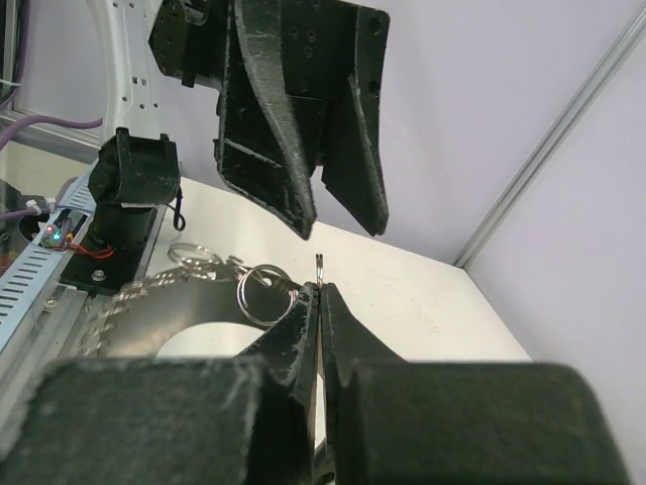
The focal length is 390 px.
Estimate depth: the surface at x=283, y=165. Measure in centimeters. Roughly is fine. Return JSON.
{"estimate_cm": 19}
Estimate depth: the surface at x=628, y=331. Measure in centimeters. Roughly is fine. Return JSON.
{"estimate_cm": 63}
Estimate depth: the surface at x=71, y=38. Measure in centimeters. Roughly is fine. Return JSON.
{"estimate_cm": 63}
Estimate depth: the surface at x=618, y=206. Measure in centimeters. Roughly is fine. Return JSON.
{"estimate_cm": 70}
